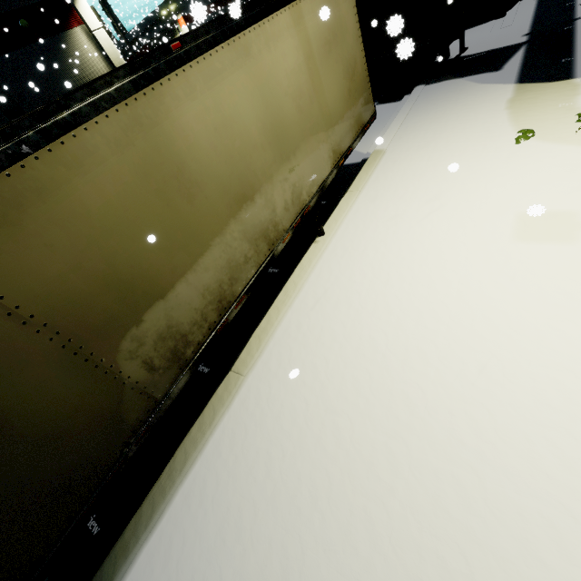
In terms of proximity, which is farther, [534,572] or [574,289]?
[574,289]

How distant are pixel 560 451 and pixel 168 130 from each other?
4877 millimetres

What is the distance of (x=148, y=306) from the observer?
3.16 meters

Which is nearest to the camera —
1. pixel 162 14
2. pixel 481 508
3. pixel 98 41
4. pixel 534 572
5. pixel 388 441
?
pixel 534 572

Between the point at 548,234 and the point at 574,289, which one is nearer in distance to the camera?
the point at 574,289

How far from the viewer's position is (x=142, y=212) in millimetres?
2990

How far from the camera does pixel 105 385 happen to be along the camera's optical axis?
9.57 ft

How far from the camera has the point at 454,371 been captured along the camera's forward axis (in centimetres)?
338

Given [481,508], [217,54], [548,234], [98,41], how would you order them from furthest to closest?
1. [98,41]
2. [548,234]
3. [217,54]
4. [481,508]

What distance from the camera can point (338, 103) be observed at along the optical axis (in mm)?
5668

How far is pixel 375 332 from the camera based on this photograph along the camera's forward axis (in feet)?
13.5

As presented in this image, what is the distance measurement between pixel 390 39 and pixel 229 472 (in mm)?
12877

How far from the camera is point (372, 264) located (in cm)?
505

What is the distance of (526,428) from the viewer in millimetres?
2783

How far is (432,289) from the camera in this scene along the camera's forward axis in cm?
425

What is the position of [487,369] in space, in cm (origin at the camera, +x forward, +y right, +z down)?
(325, 220, 88)

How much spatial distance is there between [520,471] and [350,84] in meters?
6.79

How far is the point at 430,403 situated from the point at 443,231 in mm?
3003

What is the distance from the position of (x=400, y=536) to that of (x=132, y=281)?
3.51 m

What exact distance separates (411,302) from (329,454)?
233 centimetres

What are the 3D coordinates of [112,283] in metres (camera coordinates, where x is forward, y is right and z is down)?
(2.85, -1.75, -0.07)

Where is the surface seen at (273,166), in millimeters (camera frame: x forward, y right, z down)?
(4453, -257, -1900)

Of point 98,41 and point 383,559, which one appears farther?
point 98,41
